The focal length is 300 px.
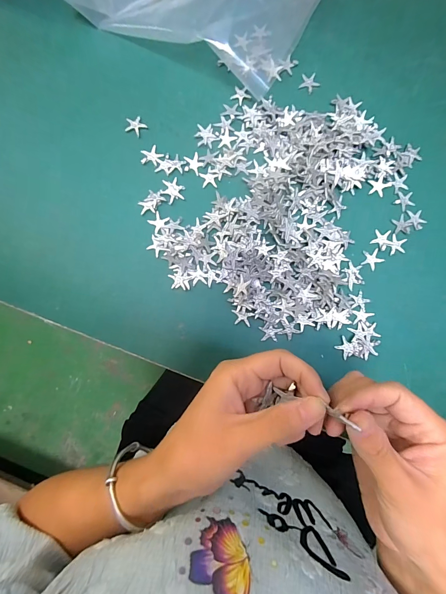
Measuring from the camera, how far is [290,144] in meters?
0.325

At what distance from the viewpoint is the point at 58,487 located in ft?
0.850

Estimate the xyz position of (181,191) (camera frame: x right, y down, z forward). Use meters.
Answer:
(-0.046, -0.116, 0.332)

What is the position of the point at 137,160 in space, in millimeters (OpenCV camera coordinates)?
(-95, -151, 333)

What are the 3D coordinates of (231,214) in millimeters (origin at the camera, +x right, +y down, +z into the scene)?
(9, -89, 323)

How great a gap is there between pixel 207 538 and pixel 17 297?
0.960ft

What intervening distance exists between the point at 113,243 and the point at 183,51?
0.788 feet

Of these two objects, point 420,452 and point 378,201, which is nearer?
point 420,452

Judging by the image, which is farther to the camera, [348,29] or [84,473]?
[348,29]

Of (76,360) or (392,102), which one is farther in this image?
(76,360)

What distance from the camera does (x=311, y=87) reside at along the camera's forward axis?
34.6 cm

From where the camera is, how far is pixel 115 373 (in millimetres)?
1035

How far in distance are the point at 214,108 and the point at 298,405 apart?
0.330m

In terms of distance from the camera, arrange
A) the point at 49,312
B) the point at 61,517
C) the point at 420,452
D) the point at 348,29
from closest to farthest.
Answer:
1. the point at 420,452
2. the point at 61,517
3. the point at 49,312
4. the point at 348,29

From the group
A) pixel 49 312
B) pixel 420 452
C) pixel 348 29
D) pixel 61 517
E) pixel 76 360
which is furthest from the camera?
pixel 76 360

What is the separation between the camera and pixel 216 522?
0.656 ft

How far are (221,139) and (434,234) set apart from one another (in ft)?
0.854

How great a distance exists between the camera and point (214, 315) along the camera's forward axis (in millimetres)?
324

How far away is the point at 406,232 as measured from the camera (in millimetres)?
334

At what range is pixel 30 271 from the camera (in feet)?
1.062

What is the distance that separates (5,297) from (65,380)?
81.5cm

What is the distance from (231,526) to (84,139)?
15.34 inches

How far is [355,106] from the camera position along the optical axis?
1.129 feet
